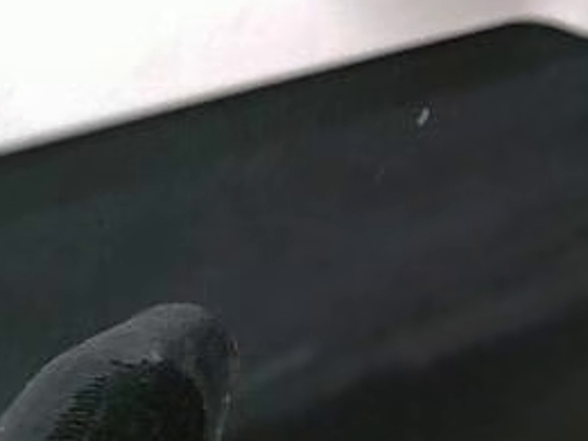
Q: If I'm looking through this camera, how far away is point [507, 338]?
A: 22.5cm
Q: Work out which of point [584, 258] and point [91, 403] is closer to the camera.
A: point [91, 403]
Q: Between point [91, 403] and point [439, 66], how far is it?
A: 21.2cm
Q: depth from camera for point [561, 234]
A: 23.7cm
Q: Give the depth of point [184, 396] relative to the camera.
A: 8.8cm
